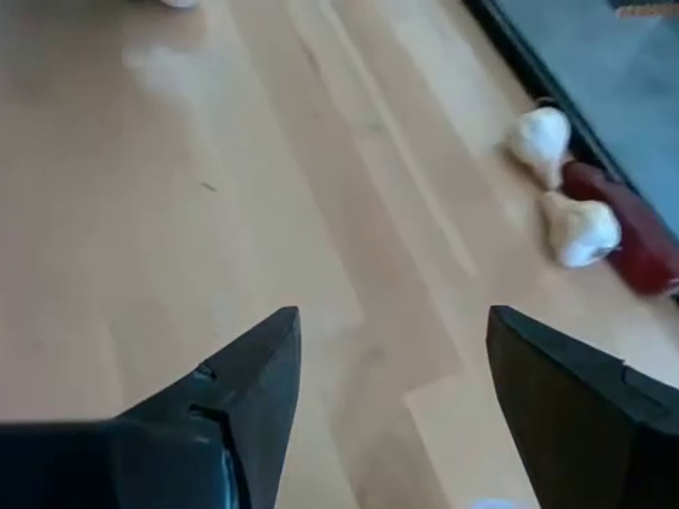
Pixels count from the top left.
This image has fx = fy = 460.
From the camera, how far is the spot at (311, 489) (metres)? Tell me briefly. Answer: The z-distance from the camera to the spot at (311, 489) is 0.238m.
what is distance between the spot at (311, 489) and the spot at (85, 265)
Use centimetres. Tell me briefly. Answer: A straight line from the spot at (311, 489) to the spot at (85, 265) would be 17.7cm long.
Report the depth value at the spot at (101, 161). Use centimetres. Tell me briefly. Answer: The distance between the lens and the spot at (101, 161) is 29.7cm.
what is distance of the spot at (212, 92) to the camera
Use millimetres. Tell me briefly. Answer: The range from the camera to the spot at (212, 92) is 343mm.
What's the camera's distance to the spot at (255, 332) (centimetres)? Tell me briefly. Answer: From the lens, the spot at (255, 332) is about 9.1cm away.
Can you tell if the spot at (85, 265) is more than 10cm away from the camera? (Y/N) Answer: Y
